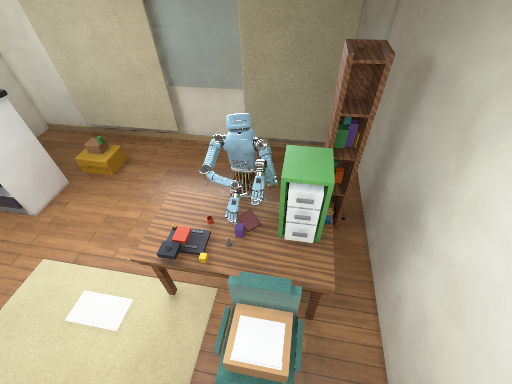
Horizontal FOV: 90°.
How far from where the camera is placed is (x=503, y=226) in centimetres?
100.1

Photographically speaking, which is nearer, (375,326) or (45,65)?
(375,326)

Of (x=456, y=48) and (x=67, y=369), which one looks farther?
(x=67, y=369)

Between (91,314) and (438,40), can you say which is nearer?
(438,40)

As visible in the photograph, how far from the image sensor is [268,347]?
140.3 cm

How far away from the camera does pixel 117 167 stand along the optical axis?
3625 mm

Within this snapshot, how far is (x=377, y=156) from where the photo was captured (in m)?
2.689

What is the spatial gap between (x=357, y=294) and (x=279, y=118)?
2313 millimetres

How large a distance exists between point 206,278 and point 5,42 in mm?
4337

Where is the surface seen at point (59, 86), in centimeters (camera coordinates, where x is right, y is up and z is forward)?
(-300.7, 161.5, 392.8)

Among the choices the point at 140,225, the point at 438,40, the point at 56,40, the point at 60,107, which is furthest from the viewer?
the point at 60,107

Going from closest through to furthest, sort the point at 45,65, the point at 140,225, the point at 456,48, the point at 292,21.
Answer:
the point at 456,48
the point at 292,21
the point at 140,225
the point at 45,65

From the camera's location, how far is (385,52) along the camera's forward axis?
1.639m

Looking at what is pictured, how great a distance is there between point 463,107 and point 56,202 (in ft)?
13.510

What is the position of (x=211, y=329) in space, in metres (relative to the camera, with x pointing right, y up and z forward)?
(-0.372, -1.151, 2.148)

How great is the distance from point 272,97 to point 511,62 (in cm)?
247.0

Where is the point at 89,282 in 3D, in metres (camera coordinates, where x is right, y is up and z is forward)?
(-1.598, -0.868, 2.463)

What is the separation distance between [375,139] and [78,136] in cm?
457.4

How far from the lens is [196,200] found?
7.154 feet

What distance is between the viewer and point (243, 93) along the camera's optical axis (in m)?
3.475

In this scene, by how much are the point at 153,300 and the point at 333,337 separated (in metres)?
1.587

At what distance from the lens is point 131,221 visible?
2993mm

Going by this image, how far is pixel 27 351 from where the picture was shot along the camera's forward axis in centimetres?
206.3
